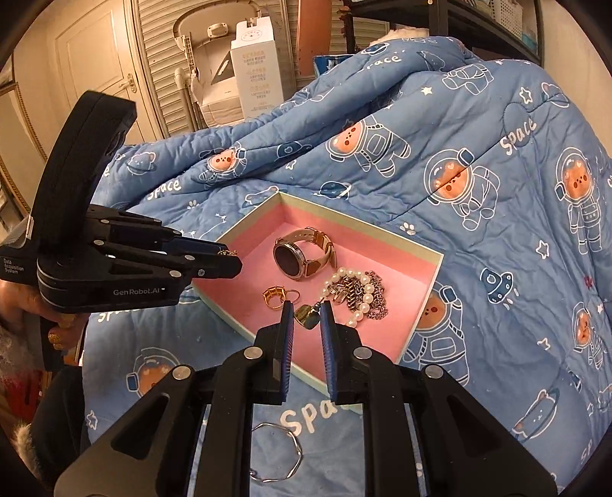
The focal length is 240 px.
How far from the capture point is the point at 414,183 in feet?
0.877

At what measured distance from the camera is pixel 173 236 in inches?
6.52

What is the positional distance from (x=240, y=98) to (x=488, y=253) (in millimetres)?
622

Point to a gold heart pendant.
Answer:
(307, 314)

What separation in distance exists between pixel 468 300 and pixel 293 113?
0.336 m

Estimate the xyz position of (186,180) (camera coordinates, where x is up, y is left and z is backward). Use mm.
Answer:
(107, 193, -336)

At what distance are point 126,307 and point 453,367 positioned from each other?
241 mm

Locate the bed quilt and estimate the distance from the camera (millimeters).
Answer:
(497, 268), 212 millimeters

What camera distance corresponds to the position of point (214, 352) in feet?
0.630

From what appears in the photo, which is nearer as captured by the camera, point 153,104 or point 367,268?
point 367,268

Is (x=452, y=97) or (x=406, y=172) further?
(x=406, y=172)

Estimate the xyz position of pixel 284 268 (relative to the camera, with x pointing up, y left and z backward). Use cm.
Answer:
(-2.3, 2.2, -24.4)

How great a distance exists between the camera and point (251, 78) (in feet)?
1.533

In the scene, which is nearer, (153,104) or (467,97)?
(467,97)

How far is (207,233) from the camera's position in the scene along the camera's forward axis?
29.4 cm

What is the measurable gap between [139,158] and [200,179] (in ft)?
0.407

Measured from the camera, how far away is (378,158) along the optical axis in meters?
0.275

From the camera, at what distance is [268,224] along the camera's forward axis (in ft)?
0.934

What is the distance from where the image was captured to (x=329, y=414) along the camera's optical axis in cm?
15.0
